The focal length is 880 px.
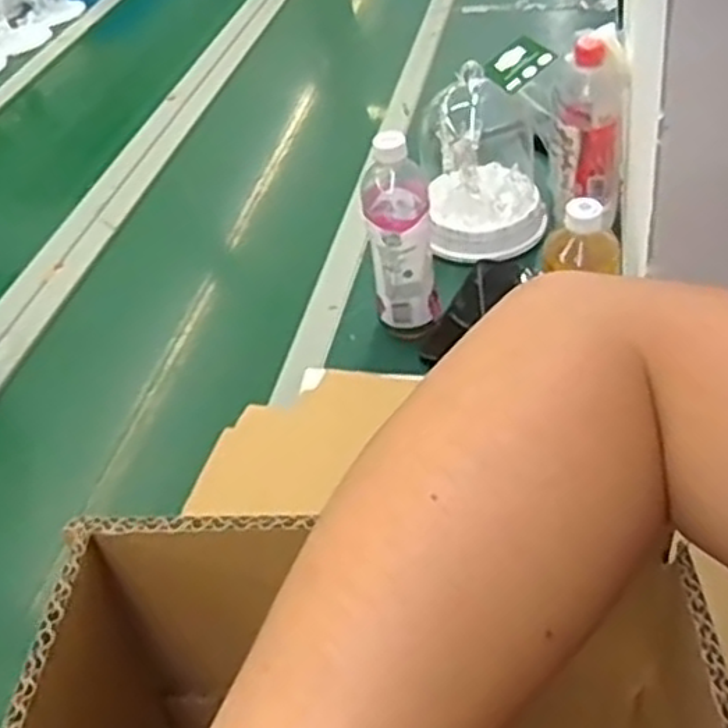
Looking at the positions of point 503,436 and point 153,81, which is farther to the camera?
point 153,81

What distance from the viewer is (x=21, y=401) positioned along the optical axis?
39.36 inches

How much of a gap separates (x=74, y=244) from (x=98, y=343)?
14.5cm

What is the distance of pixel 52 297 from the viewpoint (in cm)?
105.1

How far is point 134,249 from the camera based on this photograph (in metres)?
1.15

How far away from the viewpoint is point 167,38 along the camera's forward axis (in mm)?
2190

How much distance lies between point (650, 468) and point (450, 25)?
1448mm

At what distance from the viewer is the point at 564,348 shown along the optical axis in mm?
262

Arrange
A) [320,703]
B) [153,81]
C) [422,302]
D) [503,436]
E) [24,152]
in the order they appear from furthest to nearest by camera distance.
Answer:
[153,81]
[24,152]
[422,302]
[503,436]
[320,703]

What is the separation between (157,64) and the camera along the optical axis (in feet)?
7.13

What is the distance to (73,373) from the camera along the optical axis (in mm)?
1051

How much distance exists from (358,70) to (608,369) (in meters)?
1.76

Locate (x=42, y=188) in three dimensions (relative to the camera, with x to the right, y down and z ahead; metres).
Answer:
(-0.662, -0.367, 1.812)

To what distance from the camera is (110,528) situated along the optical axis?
0.31 metres

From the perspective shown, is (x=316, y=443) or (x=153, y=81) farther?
(x=153, y=81)

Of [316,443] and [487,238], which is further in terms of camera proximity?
[487,238]

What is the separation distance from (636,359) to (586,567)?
61 mm

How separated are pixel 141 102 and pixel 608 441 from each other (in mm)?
2105

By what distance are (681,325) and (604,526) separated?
0.06 meters

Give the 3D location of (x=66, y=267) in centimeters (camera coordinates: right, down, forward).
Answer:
(-36.3, -12.1, 108.5)

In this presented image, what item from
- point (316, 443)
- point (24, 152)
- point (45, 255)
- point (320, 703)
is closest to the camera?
point (320, 703)

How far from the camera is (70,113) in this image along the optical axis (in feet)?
6.32

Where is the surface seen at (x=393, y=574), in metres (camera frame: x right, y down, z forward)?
(0.008, 0.052, 0.231)
